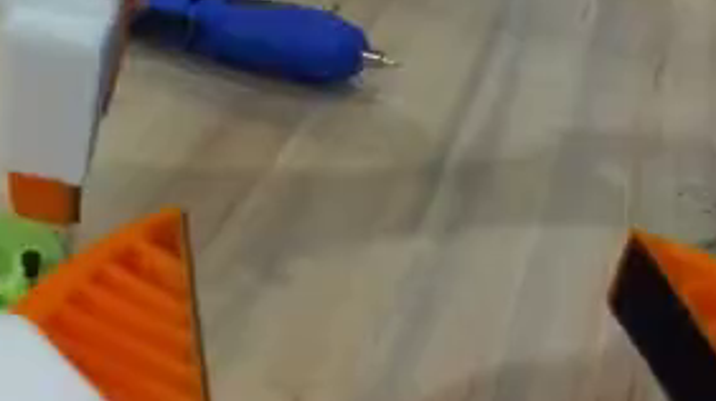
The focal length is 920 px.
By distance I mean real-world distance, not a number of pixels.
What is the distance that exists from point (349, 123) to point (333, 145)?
0.098 feet

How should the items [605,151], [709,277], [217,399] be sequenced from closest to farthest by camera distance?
[709,277]
[217,399]
[605,151]

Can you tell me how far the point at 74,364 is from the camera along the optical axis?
14.4 centimetres

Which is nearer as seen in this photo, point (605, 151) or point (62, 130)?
point (62, 130)

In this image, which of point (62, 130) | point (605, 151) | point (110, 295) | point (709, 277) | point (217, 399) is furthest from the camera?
point (605, 151)

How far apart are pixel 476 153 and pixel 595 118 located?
9.7cm

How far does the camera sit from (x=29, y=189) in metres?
0.34

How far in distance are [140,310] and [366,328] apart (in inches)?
10.63

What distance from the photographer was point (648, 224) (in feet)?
1.71

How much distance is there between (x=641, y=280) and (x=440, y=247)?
287mm

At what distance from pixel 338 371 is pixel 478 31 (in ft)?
1.22

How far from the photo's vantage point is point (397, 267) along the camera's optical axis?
1.521ft

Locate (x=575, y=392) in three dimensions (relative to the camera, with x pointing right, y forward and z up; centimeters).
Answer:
(8.9, 41.1, -8.1)

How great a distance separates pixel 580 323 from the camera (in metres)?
0.45

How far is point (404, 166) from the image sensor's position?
1.768 feet

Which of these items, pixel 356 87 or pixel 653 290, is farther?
pixel 356 87

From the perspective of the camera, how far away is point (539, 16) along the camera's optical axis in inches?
28.93

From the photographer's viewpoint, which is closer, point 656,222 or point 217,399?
point 217,399

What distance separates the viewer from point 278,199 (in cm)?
49.7

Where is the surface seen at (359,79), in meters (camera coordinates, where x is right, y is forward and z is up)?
(-0.001, 0.620, 0.079)

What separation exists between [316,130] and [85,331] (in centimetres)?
41.2

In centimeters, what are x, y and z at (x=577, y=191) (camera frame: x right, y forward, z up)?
(11.8, 54.2, 0.5)

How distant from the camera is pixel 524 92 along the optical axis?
0.63 metres
